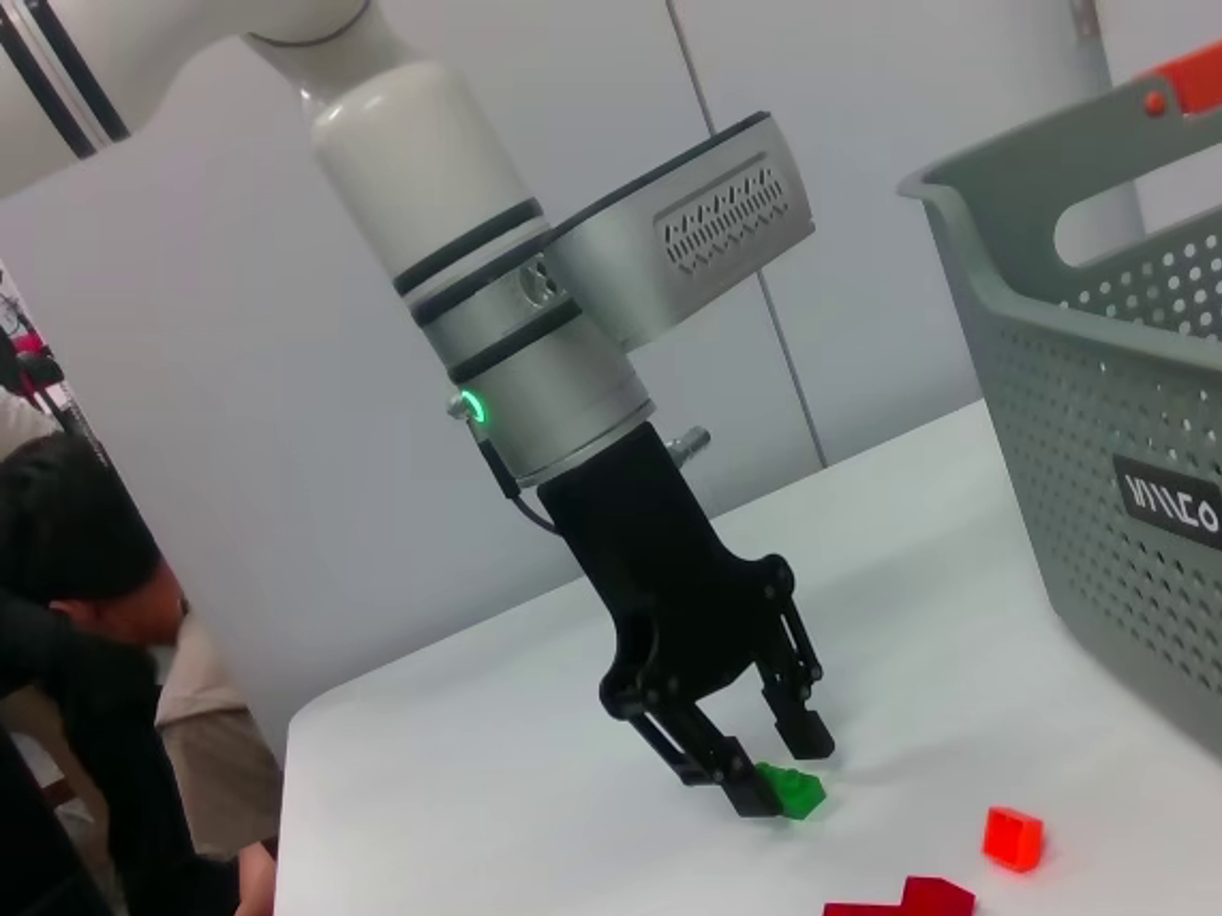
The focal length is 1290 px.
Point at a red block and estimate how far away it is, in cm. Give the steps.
Position in the image: (1015, 835)
Opposite edges: (985, 830), (1040, 849)
Size in the image = sqrt((1040 - 985)^2 + (849 - 830)^2) = 58 px
True size: about 1.9 cm
Depth = focal length * true size / size in the image = 1290 * 1.9 / 58 = 42.3 cm
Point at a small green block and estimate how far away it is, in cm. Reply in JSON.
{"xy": [801, 792], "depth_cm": 49.6}
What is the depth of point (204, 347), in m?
0.741
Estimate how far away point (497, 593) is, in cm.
82.4
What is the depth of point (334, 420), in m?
0.771
